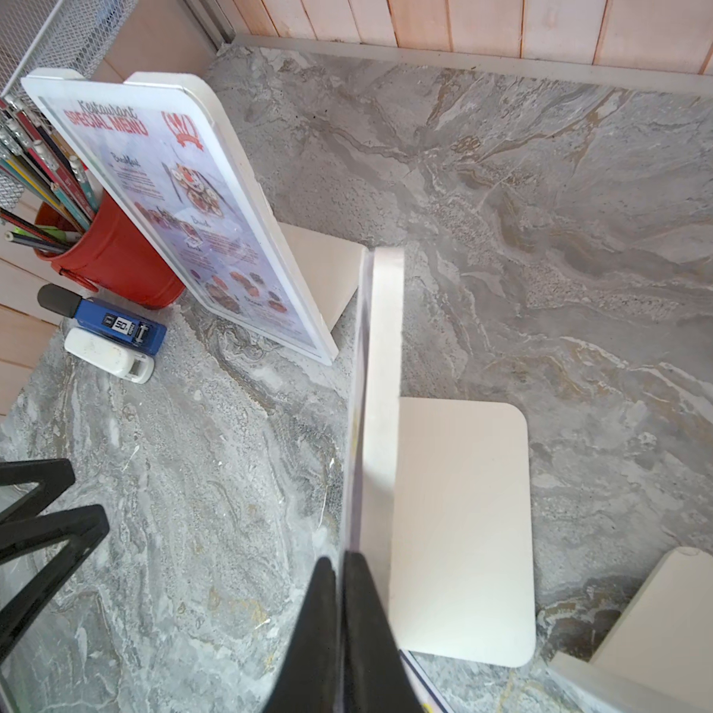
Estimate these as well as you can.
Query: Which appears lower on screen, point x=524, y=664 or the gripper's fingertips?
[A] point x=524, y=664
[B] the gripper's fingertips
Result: A
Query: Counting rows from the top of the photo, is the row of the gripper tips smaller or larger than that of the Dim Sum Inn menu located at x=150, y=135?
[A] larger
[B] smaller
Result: A
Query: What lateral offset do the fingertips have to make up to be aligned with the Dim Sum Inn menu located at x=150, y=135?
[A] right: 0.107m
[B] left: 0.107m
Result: B
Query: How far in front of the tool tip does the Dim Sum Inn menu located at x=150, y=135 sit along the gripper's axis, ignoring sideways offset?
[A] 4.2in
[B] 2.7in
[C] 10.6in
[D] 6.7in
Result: D
